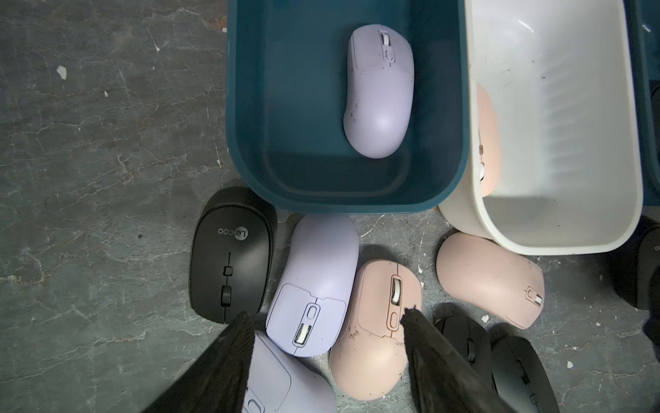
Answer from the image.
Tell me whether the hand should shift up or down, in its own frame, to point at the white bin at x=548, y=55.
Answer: Move the gripper up.
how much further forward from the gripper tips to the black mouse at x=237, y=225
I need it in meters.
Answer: 0.078 m.
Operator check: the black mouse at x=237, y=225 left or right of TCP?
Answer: Left for the black mouse at x=237, y=225.
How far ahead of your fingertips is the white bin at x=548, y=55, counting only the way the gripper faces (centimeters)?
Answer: I'd say 22.7 cm.
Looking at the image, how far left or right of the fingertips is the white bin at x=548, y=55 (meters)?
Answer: Estimate: 0.239 m right.
